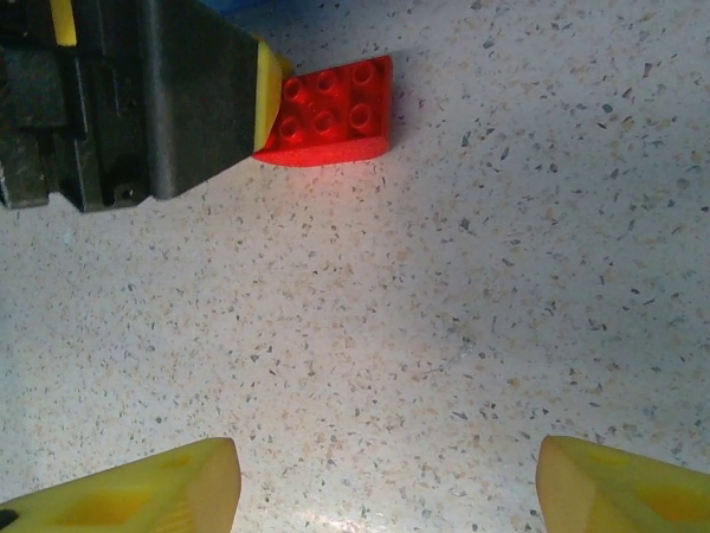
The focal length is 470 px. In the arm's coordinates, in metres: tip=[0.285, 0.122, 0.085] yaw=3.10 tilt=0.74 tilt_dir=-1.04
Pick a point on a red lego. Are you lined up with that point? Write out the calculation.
Red lego: pixel (333, 119)
Spot straight below the gripper: (484, 415)
Offset right in the image ~ -0.046 m
Offset up in the image ~ 0.108 m
Image right, in the arm's axes = (cos(yaw), sin(yaw)) = (cos(3.10), sin(3.10)) = (-0.999, 0.042)
Image up, in the arm's axes = (-sin(yaw), cos(yaw)) = (-0.042, -0.999)
Move = offset right * image right + offset up * image up = -0.046 * (-0.999, 0.042) + 0.108 * (-0.042, -0.999) = (0.041, -0.110) m
Target = tip + move = (0.285, 0.122) + (0.041, -0.110) = (0.326, 0.012) m
Distance to move = sqrt(0.041**2 + (-0.110)**2) = 0.117 m
Lined up (within 0.02 m)? 0.117 >= 0.02, so no
